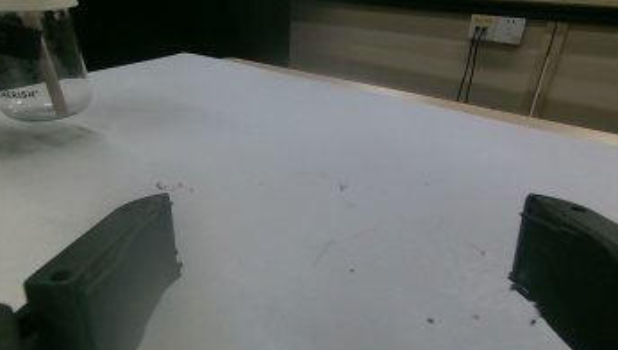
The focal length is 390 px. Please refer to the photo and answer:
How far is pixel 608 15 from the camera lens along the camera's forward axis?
1162 millimetres

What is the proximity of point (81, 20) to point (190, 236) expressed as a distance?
76.7 cm

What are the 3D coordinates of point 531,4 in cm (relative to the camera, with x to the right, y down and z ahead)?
(70.4, -54.0, 123.5)

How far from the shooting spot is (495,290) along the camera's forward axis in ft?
0.636

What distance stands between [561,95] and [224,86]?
50.07 inches

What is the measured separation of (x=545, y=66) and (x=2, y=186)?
1.486m

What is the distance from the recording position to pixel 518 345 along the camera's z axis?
0.165 m

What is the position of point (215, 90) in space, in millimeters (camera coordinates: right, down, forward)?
(-118, -106, 489)

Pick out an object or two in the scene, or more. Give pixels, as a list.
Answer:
- clear jar [31,70]

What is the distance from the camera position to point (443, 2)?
137.6 cm

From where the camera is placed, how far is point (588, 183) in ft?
0.954

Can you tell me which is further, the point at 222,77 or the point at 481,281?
the point at 222,77

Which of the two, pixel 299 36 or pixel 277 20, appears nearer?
pixel 277 20

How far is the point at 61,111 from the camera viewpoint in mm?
323

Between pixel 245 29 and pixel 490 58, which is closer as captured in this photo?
pixel 245 29

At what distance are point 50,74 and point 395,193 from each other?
0.280 m

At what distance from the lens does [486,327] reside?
0.173 meters

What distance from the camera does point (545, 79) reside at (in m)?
1.317
